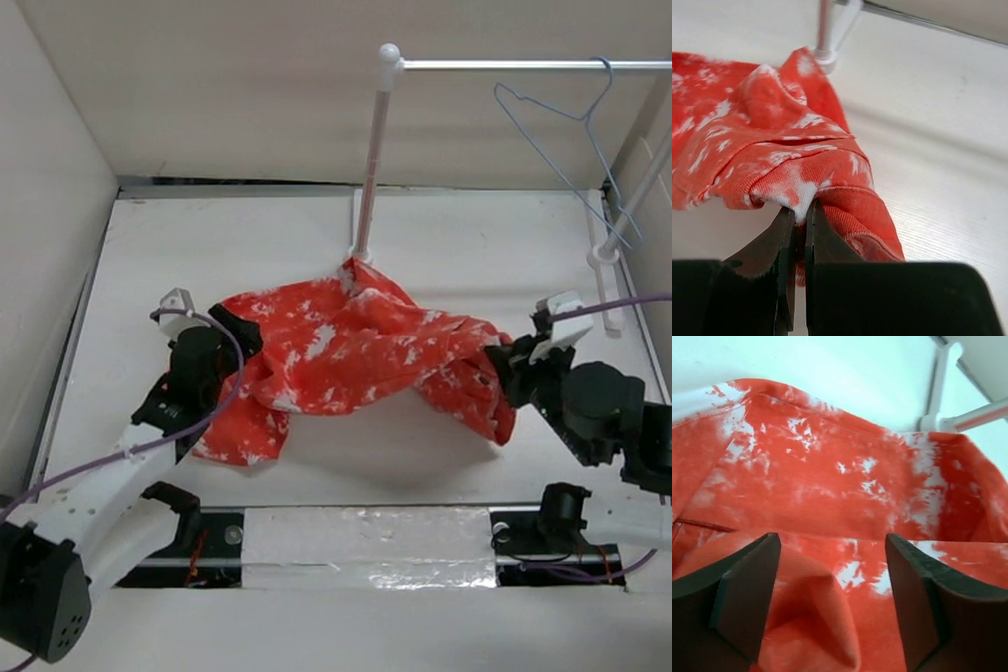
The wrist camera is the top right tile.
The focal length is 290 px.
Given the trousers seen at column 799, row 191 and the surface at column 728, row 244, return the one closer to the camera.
The trousers seen at column 799, row 191
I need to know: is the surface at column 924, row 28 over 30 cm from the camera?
Yes
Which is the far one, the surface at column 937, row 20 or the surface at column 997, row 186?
The surface at column 937, row 20
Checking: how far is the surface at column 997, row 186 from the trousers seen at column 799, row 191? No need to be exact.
46 cm
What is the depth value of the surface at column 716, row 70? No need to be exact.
54 cm
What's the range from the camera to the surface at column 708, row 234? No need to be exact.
43 cm
